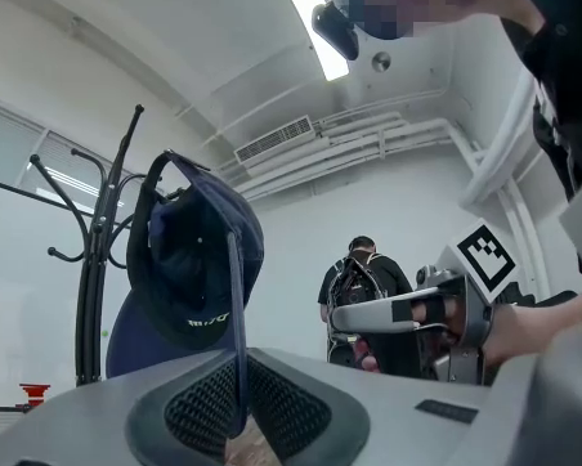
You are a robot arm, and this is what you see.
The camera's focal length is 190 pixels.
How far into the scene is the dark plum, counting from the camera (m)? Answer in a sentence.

I can't tell, because I don't see any dark plum.

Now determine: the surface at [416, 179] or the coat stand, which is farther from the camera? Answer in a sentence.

Between the surface at [416, 179] and the coat stand, the greater distance from the camera belongs to the surface at [416, 179].

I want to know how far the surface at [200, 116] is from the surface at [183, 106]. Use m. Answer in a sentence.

Going straight from the surface at [200, 116] to the surface at [183, 106] covers 0.25 meters.

